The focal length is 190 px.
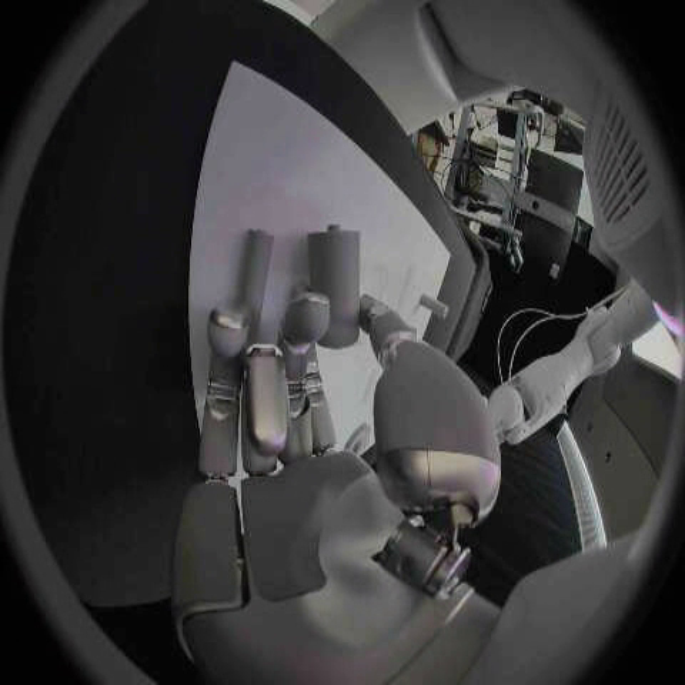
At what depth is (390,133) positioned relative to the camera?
126 mm

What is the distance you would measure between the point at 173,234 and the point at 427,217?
0.257 metres

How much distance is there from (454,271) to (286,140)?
41.4 cm

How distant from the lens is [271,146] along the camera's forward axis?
82 mm

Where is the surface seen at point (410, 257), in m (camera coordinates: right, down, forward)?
(0.089, -0.082, 0.215)

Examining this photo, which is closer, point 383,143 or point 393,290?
point 383,143

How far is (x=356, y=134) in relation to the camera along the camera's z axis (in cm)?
10.9

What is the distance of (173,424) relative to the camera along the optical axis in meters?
0.103

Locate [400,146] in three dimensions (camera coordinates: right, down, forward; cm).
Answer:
(5.9, -14.6, 13.8)

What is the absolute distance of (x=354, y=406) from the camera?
267mm

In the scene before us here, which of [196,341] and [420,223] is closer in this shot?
[196,341]

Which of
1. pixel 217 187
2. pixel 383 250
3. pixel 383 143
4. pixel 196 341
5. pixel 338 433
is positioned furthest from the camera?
pixel 338 433

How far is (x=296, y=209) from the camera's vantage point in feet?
0.354

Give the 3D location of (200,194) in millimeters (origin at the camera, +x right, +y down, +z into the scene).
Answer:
(-67, -58, 70)

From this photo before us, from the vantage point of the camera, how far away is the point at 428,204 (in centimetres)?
20.3

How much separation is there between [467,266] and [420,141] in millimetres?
1050

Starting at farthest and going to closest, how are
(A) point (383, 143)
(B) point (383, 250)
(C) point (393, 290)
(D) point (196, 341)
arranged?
(C) point (393, 290)
(B) point (383, 250)
(A) point (383, 143)
(D) point (196, 341)

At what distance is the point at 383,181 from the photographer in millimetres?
143

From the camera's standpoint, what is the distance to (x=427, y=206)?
0.203 metres

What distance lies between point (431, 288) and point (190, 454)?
0.366m

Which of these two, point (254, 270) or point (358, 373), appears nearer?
point (254, 270)

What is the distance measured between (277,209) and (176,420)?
0.134m
